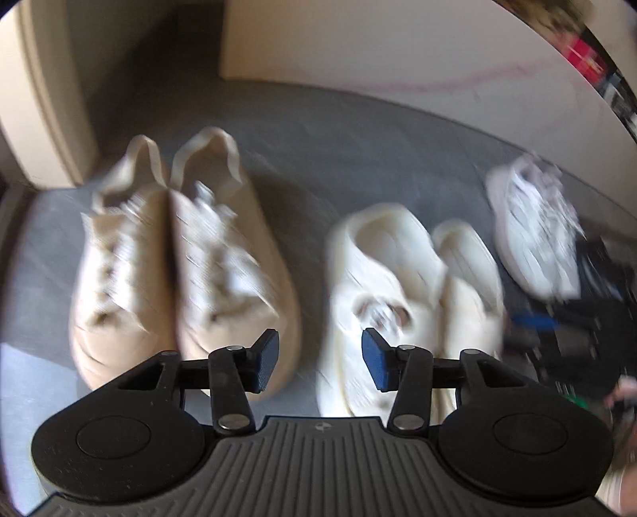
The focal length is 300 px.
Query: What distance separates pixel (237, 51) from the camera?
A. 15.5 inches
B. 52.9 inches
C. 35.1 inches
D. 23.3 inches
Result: A
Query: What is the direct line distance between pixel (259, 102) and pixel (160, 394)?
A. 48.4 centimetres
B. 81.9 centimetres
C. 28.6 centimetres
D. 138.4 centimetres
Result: A
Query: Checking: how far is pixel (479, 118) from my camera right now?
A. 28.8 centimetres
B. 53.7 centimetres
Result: B
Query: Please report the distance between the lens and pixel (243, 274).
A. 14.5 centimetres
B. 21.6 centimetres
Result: B
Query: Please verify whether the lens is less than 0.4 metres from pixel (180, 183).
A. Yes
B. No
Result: A
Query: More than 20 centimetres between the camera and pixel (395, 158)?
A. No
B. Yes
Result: B
